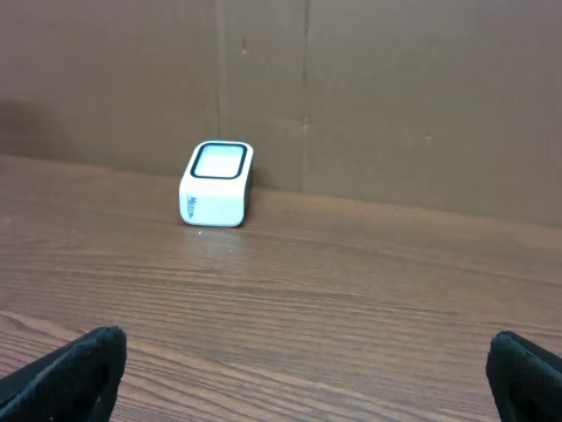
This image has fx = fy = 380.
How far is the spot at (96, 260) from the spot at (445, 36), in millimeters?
roughly 534 millimeters

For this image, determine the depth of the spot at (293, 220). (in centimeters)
roughly 56.5 centimeters

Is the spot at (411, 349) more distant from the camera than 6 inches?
yes

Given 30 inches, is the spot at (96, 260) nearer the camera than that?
yes

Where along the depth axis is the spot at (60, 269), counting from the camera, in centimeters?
roughly 45.1 centimeters

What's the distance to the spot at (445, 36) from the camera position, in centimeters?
roughly 50.0 centimeters

